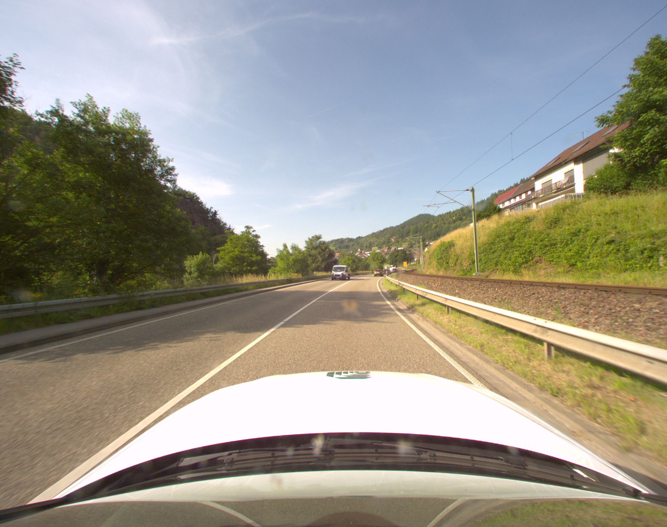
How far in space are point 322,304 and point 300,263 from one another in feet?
86.3

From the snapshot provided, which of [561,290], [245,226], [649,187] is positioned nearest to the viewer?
[561,290]

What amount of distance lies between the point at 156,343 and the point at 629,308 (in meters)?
9.71

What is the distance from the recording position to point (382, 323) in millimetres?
7543

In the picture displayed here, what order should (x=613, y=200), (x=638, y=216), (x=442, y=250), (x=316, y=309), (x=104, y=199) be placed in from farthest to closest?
(x=442, y=250) → (x=613, y=200) → (x=638, y=216) → (x=104, y=199) → (x=316, y=309)

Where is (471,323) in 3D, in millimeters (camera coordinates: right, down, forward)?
(3274, 1405, 6186)

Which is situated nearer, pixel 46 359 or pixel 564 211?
pixel 46 359

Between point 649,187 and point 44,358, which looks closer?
point 44,358

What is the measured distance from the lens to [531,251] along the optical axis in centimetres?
2007

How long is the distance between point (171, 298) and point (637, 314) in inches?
591

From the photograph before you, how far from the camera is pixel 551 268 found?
58.9 ft

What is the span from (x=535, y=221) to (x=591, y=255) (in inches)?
299

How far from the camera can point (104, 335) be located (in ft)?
20.6

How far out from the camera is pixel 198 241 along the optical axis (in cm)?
1657

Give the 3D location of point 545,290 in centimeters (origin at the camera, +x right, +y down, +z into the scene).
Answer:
(643, 82, 783)

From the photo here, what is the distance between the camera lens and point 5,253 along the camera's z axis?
9.22 m

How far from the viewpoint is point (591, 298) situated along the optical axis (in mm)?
6185

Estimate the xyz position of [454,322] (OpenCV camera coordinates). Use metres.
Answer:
(3.12, 1.50, 6.70)

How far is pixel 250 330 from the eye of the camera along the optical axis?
695 centimetres

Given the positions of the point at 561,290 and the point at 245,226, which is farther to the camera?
the point at 245,226

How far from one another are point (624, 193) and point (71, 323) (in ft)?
108

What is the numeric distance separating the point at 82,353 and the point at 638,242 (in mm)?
21582

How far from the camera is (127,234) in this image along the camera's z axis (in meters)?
13.3
